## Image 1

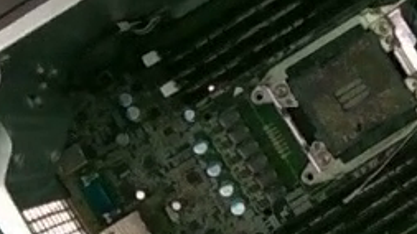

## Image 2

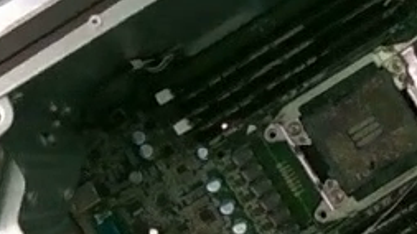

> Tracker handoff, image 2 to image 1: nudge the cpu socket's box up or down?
up
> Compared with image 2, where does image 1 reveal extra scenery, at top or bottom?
bottom
